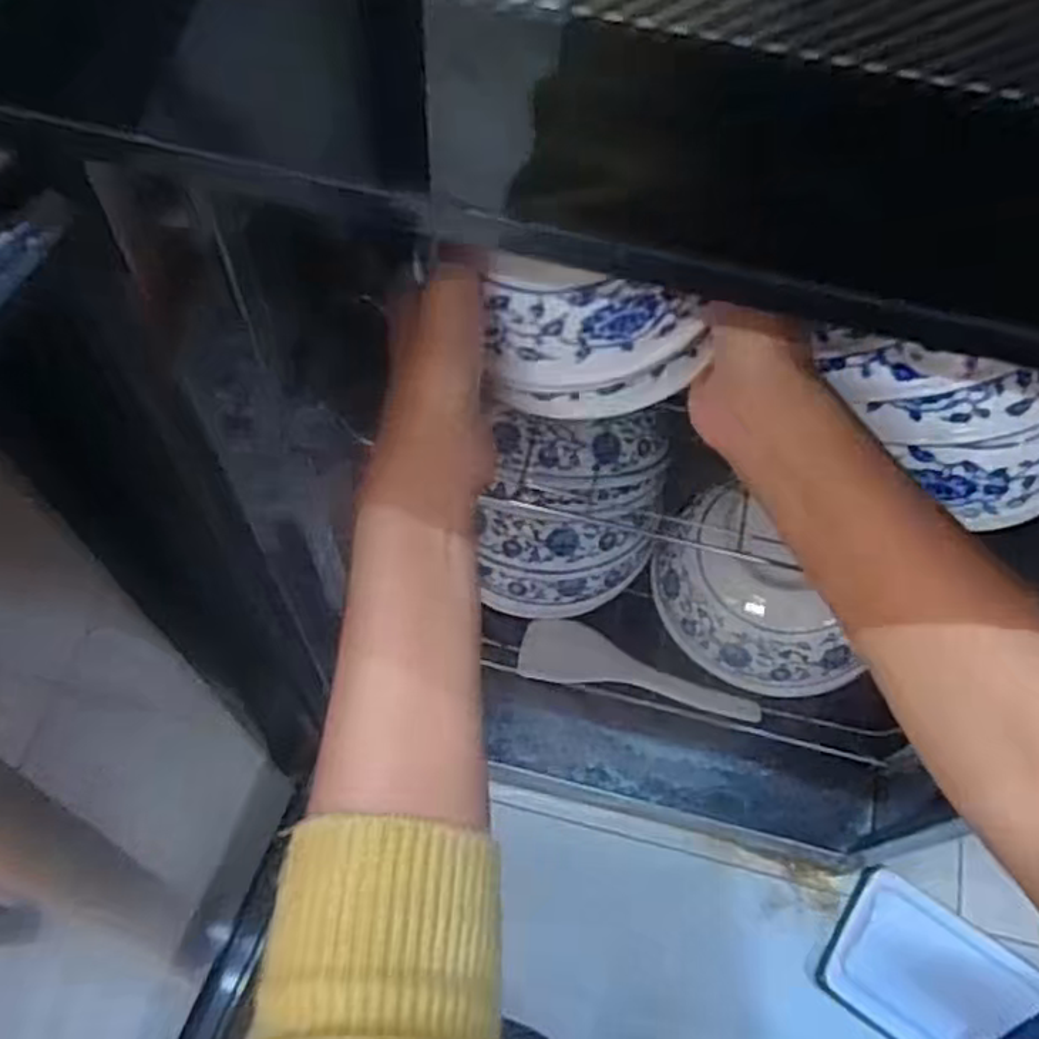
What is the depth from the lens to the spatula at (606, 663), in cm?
66.9
